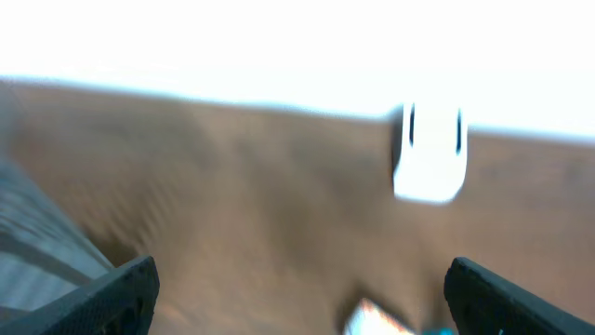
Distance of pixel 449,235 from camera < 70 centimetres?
Yes
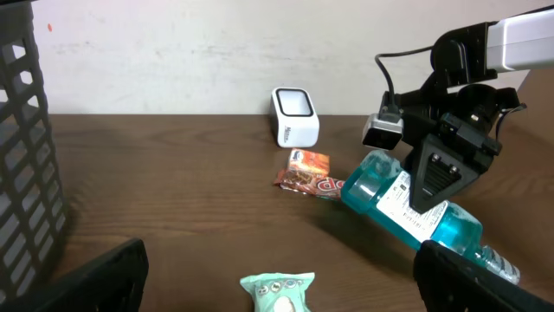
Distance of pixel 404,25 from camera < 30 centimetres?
No
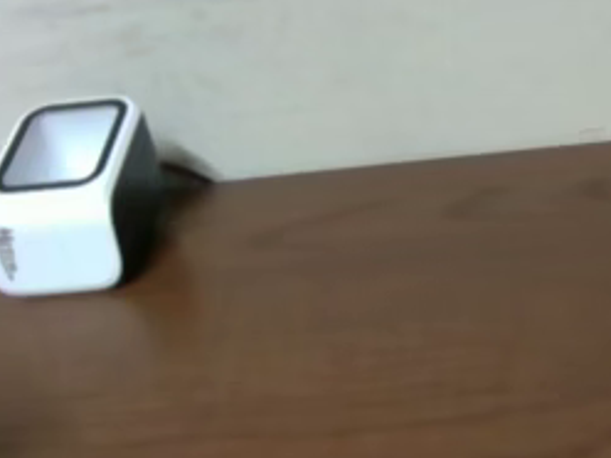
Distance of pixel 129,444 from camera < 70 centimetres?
Yes
